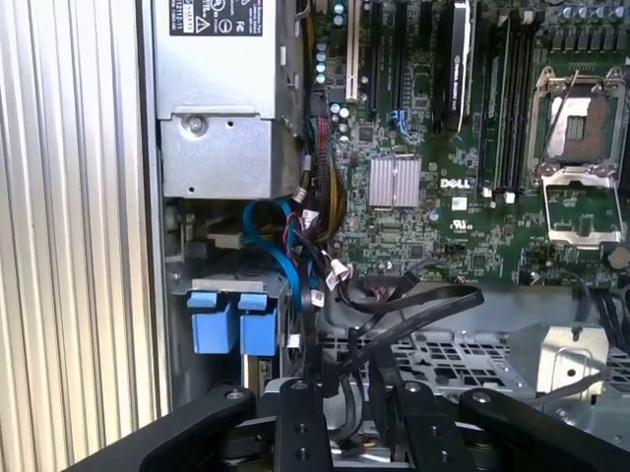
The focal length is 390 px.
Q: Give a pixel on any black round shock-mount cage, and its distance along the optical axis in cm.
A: I can't see the black round shock-mount cage here.
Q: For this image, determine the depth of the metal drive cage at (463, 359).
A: 34.3 centimeters.
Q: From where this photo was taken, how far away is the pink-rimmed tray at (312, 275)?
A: There isn't a pink-rimmed tray in this view.
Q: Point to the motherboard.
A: (433, 197)
